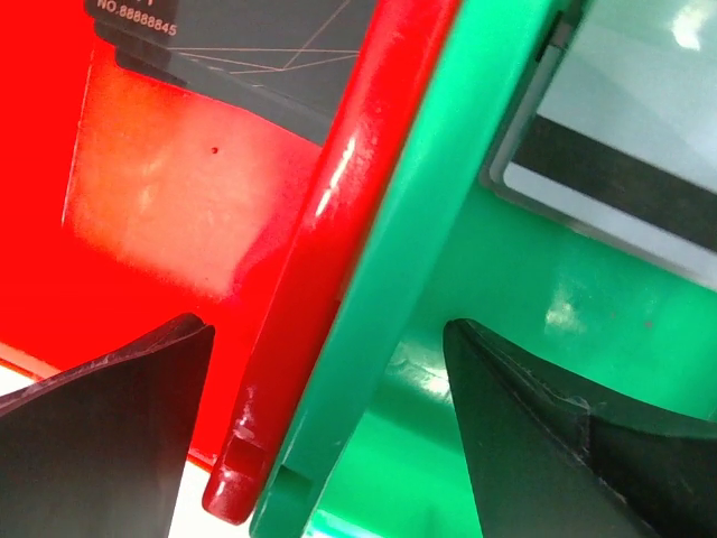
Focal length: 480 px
Of pixel (308,241) and pixel (463,494), the one nearer the lens is pixel (308,241).
The depth at pixel (122,392) is 0.086 metres.
Between pixel (91,168) and pixel (570,454), the one that lies farther from the camera is pixel (91,168).
The z-distance from the camera to pixel (549,417) is 0.081 metres.
The straight-line distance between pixel (308,241) and pixel (472,376) is 0.056 metres.
Pixel (472,376) appears at a camera distance of 0.123 metres.
The distance from pixel (122,392) to pixel (570,454) is 0.076 metres.
